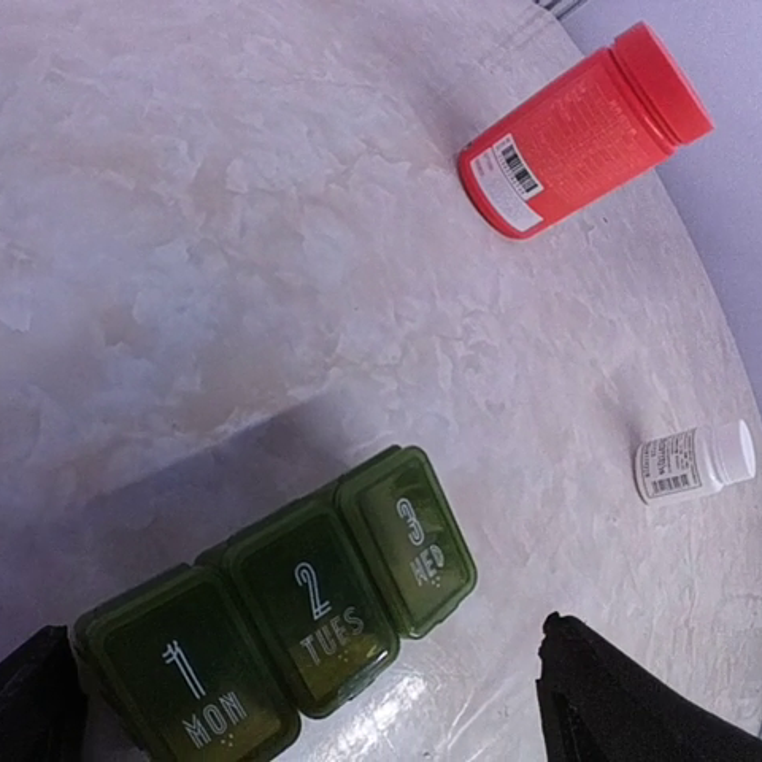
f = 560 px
Operator: Horizontally in the image, which side of the gripper is the lid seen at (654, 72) on?
Robot: right
Operator: If the robot picked up the small white bottle seen at (683, 467) and set it down at the lid, would the object move farther from the camera or closer to the camera?
Robot: closer
Operator: How should the red bottle seen at (615, 115) be displaced, using the camera's left/right, up/down and forward/back directions, so that it sits where the small white bottle seen at (683, 467) is? Report lengths in centimeters. Count right and up and forward as positive.
Robot: [6.4, -13.9, 5.2]
Operator: Using the lid as the anchor, which vertical direction in the image is the small white bottle seen at (683, 467)? Answer up or down.
Robot: down
